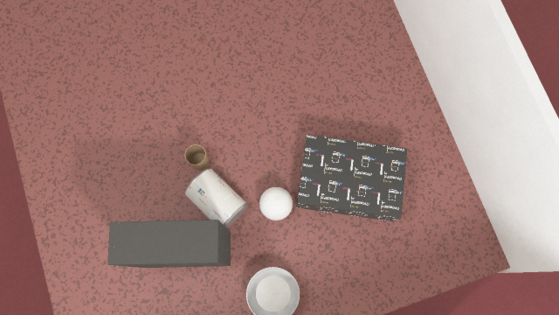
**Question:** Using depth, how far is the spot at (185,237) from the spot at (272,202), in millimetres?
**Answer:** 226 mm

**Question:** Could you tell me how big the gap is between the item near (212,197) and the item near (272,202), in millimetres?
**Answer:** 25 mm

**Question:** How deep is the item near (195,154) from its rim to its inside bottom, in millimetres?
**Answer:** 61 mm

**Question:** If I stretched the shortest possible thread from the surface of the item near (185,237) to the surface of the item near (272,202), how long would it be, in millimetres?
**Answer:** 75 mm

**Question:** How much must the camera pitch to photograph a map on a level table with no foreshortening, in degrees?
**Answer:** 13°

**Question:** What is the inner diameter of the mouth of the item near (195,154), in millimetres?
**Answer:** 40 mm

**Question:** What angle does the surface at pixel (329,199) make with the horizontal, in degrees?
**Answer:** 0°

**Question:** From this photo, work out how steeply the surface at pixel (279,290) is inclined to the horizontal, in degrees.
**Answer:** 0°

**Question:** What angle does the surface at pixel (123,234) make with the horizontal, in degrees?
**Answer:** 0°

